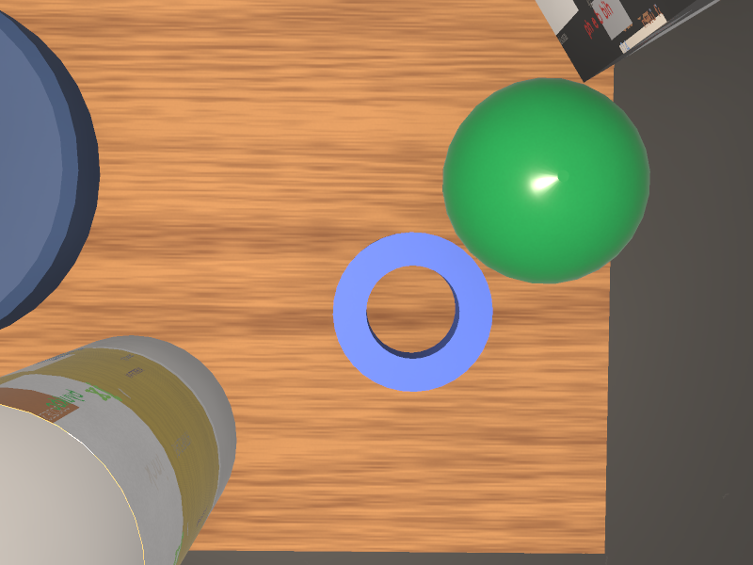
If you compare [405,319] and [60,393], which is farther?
[405,319]

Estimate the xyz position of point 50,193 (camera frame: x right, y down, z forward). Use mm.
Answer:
(-106, -29, 337)

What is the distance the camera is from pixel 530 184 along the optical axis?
307 millimetres

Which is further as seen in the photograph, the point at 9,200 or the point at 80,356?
the point at 9,200

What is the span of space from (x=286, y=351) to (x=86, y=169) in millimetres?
94

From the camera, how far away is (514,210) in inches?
12.21

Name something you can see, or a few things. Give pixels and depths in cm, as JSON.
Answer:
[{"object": "ball", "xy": [546, 181], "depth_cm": 30.6}]

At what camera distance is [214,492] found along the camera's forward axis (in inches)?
12.84

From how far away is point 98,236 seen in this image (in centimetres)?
37.2

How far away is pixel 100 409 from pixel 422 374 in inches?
5.20

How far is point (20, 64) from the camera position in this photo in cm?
33.5

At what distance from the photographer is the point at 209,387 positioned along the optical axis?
1.172ft

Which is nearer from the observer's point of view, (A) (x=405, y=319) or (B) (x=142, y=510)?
(B) (x=142, y=510)

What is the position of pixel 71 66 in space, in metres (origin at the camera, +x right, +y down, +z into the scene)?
(-0.109, -0.077, 0.370)

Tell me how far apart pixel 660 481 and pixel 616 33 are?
166mm

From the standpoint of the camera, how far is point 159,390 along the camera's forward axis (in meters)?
0.303

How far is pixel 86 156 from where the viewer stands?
1.151 ft

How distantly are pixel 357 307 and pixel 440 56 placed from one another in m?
0.095
